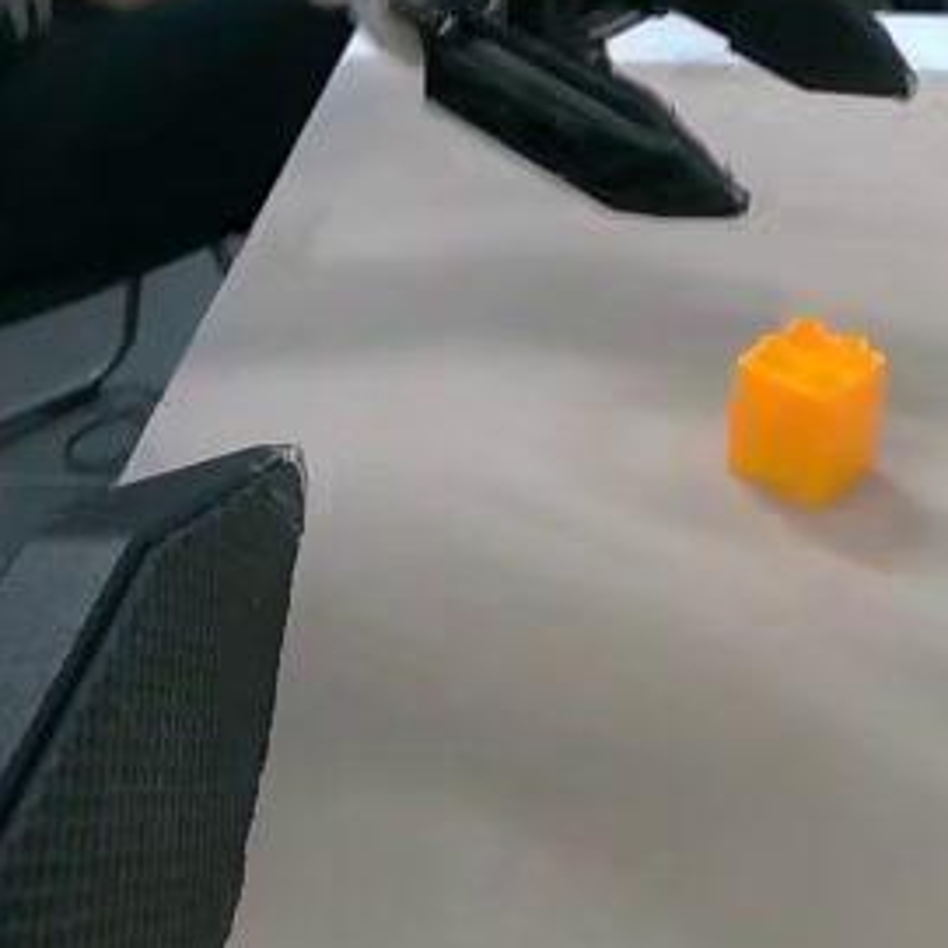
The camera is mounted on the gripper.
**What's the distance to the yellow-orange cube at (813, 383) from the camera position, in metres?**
0.365

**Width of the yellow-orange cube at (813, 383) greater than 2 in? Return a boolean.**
False

